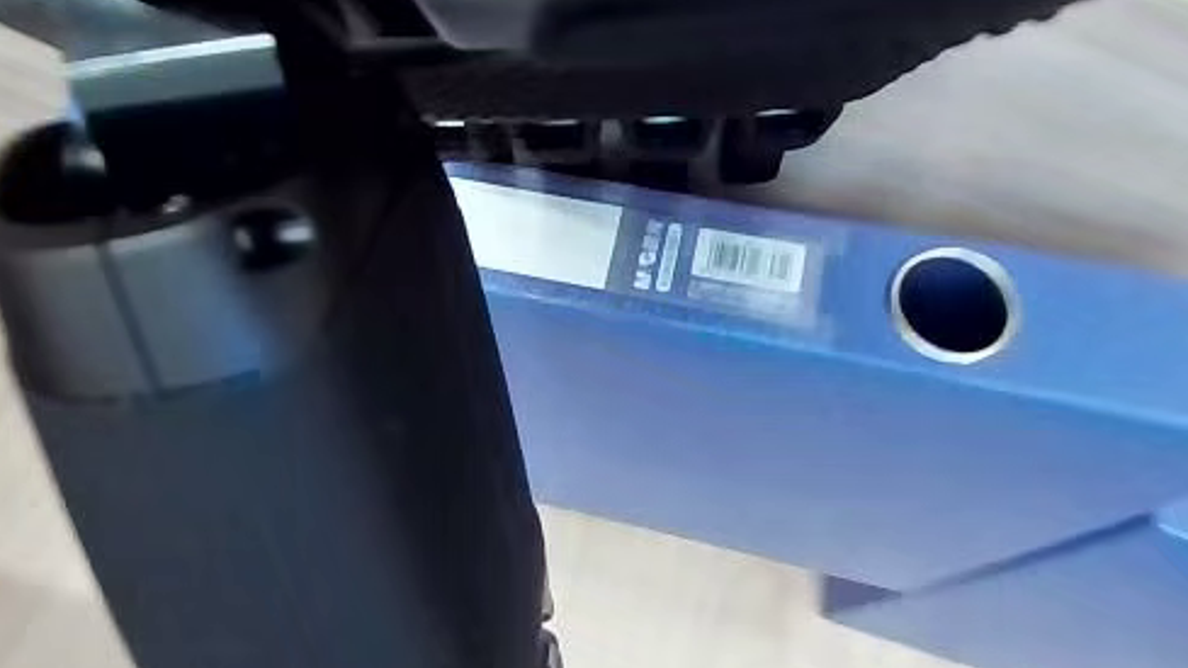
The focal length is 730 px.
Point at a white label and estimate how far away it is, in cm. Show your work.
Location: (734, 258)
Endpoints: (696, 252), (804, 270)
Size in the image = √((804 - 696)² + (270 - 252)²) = 109 px
True size ≈ 2.0 cm
Distance = focal length · true size / size in the image = 730 · 2.0 / 109 = 13.4 cm
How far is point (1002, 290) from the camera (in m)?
0.13
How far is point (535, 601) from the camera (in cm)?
7.9
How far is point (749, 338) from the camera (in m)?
0.13
